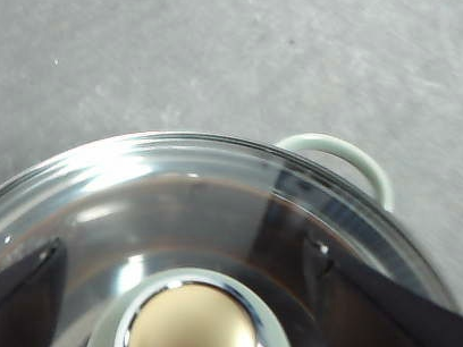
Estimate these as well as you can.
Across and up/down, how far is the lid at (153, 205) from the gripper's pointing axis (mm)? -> Move 16 millimetres to the left and 49 millimetres down.
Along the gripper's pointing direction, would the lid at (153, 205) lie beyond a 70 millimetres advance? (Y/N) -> Y
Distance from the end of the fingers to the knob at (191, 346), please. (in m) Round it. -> The knob at (191, 346) is 0.04 metres away.
